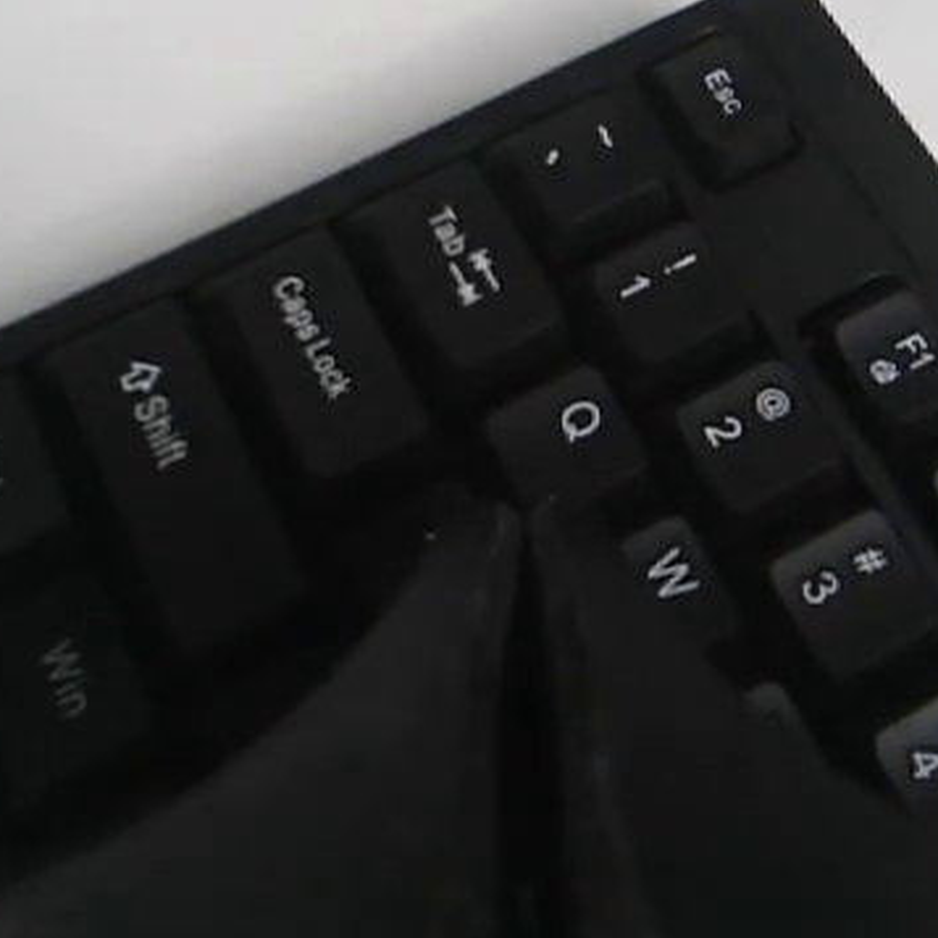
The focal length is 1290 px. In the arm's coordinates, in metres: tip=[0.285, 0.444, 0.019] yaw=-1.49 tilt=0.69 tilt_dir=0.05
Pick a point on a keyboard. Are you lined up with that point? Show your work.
Keyboard: at (679, 287)
Going straight down, the gripper lands at: (505, 679)
Offset right in the image ≈ 0.019 m
Offset up in the image ≈ 0.043 m
Image right, in the arm's axes = (cos(yaw), sin(yaw)) = (cos(-1.49), sin(-1.49)) = (0.081, -0.997)
Image up, in the arm's axes = (-sin(yaw), cos(yaw)) = (0.997, 0.081)
Move = offset right × image right + offset up × image up = 0.019 × (0.081, -0.997) + 0.043 × (0.997, 0.081) = (0.044, -0.015) m
Target = tip + move = (0.285, 0.444) + (0.044, -0.015) = (0.329, 0.429) m
Distance to move = √(0.044² + (-0.015)²) = 0.046 m
Lined up (within 0.02 m)? 0.046 ≥ 0.02, so no
